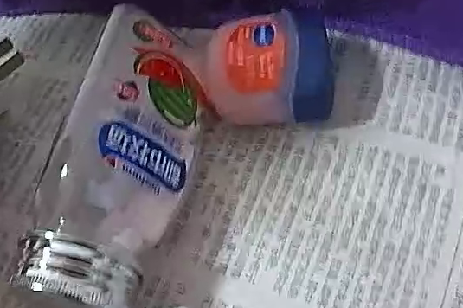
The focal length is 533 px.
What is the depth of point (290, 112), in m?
0.142
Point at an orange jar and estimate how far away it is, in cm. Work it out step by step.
Position in the image: (265, 68)
Opposite edges: (201, 71), (334, 66)
Size in the image = √((334 − 201)² + (71 − 66)²) = 133 px
Physical size ≈ 3.7 cm
Distance from the camera = focal length × physical size ÷ size in the image = 533 × 3.7 ÷ 133 = 14.8 cm
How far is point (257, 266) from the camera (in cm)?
13.8
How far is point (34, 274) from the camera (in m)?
0.117
